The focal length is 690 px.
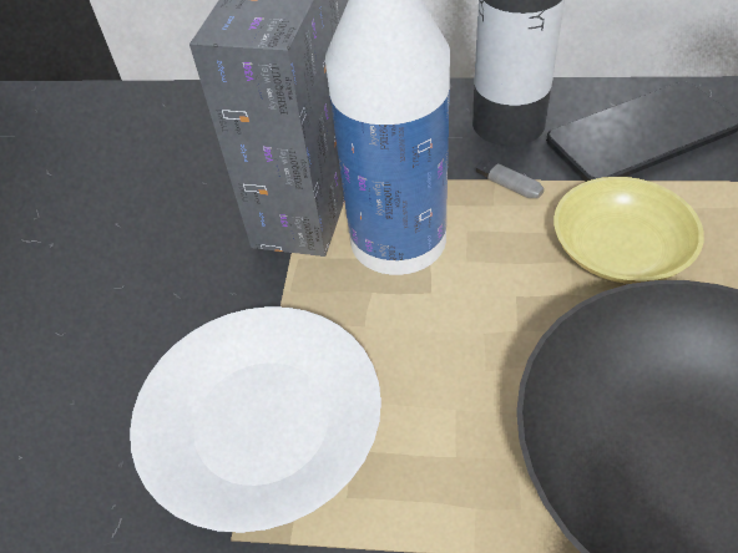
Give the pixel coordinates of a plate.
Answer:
[254,419]

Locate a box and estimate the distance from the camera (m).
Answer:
[276,108], 0.400 m

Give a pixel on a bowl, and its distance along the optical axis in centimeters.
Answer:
(628, 229), 48.6 centimeters

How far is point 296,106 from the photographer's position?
39.5 centimetres

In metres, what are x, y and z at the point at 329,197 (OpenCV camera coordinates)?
(-0.028, -0.055, 0.485)

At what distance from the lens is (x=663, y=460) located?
14.84 inches

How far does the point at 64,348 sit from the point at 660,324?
38.0cm

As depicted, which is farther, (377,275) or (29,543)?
(377,275)

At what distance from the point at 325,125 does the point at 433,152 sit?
8.5cm

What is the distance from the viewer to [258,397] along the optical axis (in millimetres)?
421

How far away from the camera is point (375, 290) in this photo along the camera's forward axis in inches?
18.59

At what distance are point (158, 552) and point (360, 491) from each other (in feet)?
0.369

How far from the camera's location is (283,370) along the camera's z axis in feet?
1.417

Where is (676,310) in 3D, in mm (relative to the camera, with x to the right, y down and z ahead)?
(181, 20, 407)

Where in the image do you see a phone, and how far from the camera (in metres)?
(642, 132), 0.544 metres

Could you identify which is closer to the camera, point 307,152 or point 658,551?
point 658,551

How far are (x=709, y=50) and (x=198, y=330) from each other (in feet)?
2.670

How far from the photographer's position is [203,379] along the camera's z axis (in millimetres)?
427

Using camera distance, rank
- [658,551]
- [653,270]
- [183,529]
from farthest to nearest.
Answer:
[653,270], [183,529], [658,551]

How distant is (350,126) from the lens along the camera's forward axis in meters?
0.392

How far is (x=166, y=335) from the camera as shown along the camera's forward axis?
0.463 metres
